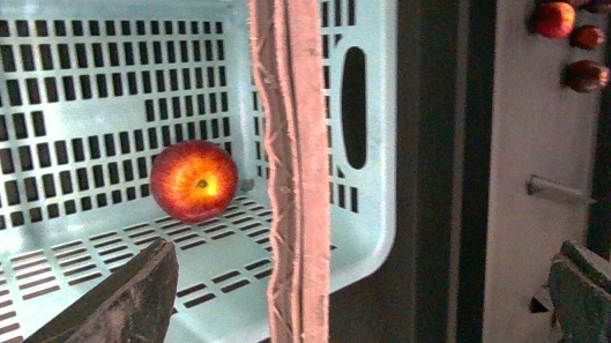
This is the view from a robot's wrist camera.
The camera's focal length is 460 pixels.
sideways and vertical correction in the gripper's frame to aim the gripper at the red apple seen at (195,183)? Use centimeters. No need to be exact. left by 12 centimetres and down by 16 centimetres
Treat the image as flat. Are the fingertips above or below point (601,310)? above
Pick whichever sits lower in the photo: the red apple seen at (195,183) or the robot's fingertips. the robot's fingertips
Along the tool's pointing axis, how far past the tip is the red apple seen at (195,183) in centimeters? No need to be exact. ~28 centimetres
